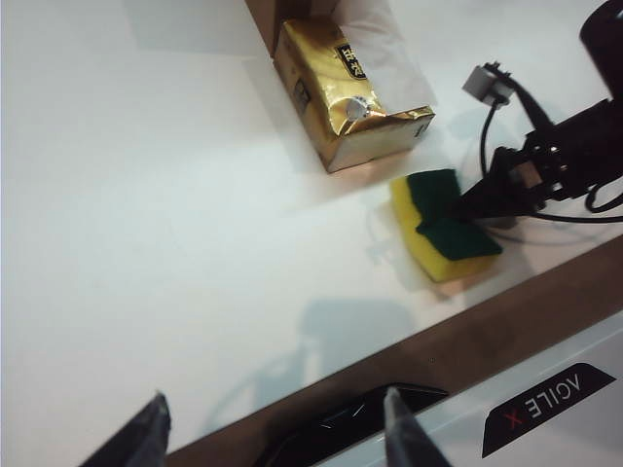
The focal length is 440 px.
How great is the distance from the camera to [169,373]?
0.33m

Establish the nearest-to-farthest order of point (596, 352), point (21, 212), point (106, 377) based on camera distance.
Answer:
point (106, 377) < point (21, 212) < point (596, 352)

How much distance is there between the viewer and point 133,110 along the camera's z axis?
40.5 cm

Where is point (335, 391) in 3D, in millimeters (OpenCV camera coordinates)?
(12, 123, 345)

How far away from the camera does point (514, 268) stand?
0.42 meters

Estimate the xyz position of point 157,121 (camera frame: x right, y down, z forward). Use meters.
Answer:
(-0.148, -0.104, 0.405)

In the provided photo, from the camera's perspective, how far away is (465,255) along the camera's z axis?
0.38m

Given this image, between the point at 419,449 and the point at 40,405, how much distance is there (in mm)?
316

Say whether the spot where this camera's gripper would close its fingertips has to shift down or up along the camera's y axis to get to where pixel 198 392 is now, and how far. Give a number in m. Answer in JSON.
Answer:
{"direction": "down", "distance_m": 0.078}

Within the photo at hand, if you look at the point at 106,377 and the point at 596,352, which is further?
the point at 596,352

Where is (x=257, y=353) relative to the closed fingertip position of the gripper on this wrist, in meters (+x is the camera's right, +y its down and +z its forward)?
(-0.039, 0.055, 0.249)

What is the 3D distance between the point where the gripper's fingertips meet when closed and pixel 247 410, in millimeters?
253

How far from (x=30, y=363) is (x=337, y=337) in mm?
223

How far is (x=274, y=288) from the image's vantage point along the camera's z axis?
0.37 m

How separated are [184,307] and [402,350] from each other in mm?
180

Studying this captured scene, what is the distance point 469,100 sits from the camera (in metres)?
0.49

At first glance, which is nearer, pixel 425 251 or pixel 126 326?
pixel 126 326

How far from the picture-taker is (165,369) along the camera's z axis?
1.074 feet

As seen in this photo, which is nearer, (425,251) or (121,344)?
(121,344)

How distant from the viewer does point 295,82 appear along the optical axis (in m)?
0.41

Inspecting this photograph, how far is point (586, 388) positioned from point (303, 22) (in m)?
0.41

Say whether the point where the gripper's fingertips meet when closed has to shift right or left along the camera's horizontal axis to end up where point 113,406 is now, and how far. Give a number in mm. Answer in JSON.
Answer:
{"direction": "left", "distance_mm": 136}

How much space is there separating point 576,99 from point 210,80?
1.372 feet

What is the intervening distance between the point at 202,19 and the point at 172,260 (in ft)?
0.87

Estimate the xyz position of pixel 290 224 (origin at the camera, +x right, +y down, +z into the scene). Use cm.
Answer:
(-2.6, -0.9, 39.1)

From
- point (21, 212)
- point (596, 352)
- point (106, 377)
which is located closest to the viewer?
point (106, 377)

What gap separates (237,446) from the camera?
31.8 centimetres
